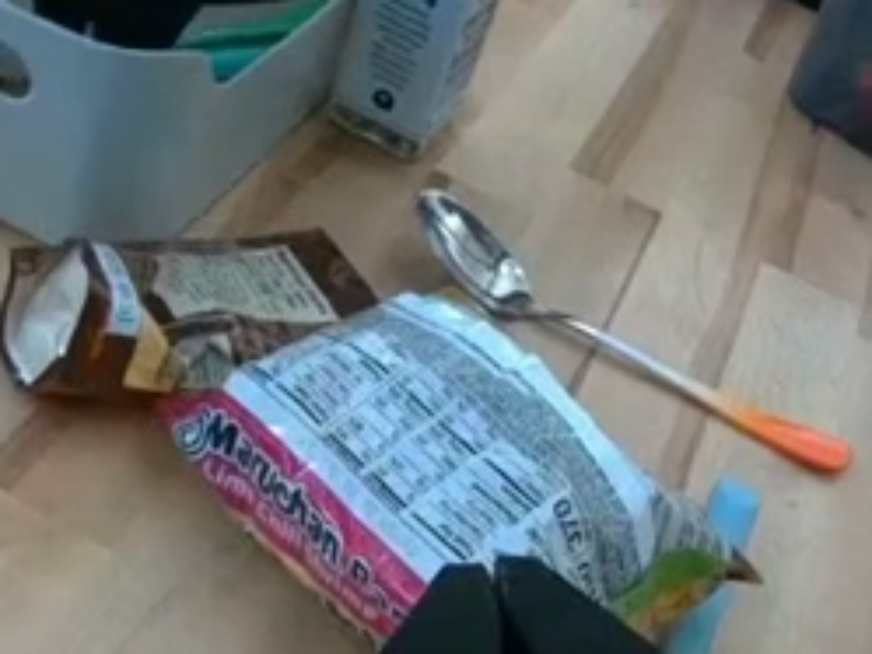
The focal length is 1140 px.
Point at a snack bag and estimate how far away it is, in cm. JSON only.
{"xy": [397, 449], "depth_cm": 27.0}
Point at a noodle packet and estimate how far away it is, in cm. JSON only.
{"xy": [134, 316], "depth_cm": 30.0}
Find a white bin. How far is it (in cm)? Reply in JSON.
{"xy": [85, 138], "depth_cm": 31.6}
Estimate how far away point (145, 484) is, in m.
0.305
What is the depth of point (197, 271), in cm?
35.2
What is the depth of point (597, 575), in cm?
26.2
